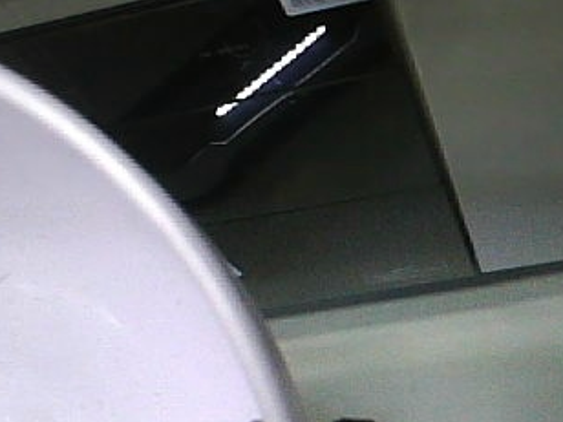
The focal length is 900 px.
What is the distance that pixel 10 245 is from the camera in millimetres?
149

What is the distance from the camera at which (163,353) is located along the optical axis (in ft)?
0.466

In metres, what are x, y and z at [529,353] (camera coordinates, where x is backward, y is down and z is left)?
(-1.067, 0.170, -0.295)

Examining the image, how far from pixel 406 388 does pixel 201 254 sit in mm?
1027

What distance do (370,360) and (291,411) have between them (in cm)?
104.2

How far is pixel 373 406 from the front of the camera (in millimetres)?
1101

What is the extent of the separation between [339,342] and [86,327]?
1002 mm

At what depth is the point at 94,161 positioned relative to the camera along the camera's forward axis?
0.102m

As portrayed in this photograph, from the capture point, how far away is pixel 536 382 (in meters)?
1.054

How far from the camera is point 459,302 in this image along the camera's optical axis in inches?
42.98

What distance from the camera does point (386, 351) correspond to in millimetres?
1116

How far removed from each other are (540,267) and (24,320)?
97.0cm

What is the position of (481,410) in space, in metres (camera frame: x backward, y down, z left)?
(-1.063, 0.238, -0.238)

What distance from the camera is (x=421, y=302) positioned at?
1.098 meters

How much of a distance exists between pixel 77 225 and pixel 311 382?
40.15 inches

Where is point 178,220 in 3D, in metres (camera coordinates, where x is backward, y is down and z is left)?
(-0.107, 0.001, 0.012)

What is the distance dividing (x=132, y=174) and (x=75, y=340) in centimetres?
5.4

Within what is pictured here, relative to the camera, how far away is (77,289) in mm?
148
